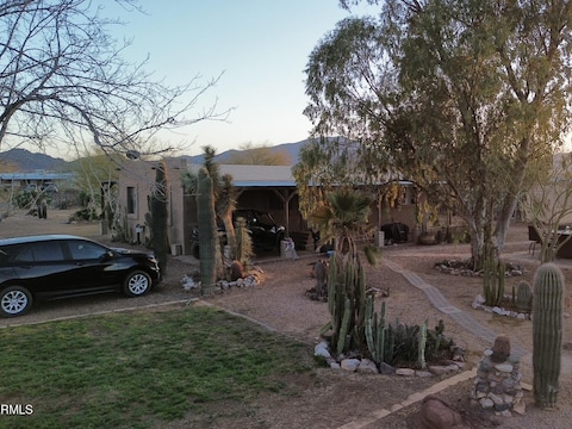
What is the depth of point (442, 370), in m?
6.11
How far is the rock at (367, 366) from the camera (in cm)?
614.8
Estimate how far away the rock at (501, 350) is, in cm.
508.2
